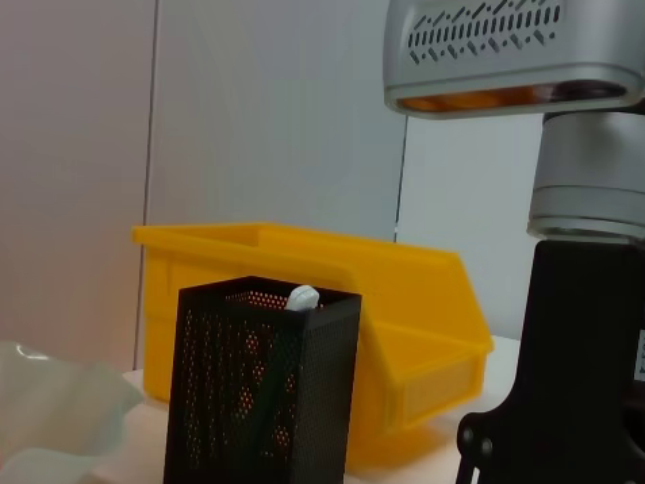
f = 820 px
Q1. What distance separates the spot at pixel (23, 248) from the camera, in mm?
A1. approximately 559 millimeters

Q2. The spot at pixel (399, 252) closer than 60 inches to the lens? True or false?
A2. true

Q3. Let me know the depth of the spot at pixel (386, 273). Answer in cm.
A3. approximately 60.8 centimeters

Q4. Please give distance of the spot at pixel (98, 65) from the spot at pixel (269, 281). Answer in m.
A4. approximately 0.225 meters

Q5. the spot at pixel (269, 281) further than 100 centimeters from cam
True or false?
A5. false

